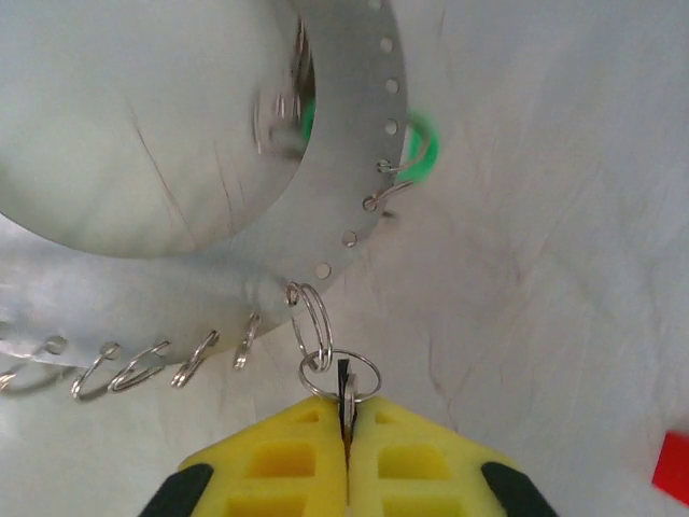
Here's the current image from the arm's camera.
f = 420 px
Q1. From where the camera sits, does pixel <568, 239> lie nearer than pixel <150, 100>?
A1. no

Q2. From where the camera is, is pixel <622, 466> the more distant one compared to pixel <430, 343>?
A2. yes

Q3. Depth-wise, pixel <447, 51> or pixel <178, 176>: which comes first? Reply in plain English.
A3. Pixel <178, 176> is closer to the camera.

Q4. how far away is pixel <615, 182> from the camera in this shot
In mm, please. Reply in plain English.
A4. Close to 181 mm.

